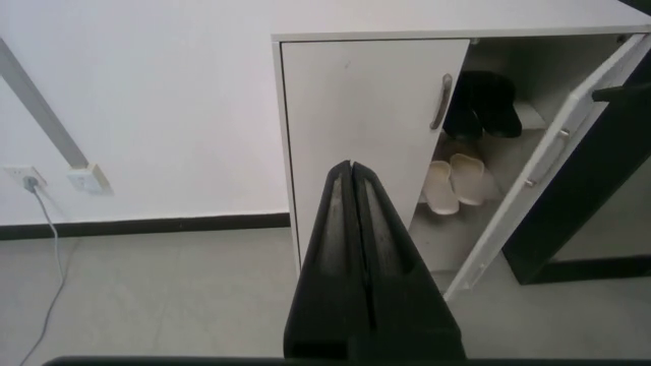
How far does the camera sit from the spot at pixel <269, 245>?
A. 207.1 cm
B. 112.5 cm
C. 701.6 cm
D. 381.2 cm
B
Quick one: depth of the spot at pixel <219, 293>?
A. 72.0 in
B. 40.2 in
B
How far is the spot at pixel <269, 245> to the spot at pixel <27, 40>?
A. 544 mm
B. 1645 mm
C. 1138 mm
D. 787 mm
D
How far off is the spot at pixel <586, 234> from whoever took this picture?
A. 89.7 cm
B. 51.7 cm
A
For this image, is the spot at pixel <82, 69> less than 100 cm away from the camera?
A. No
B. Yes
B
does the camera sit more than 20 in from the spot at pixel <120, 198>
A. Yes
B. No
A
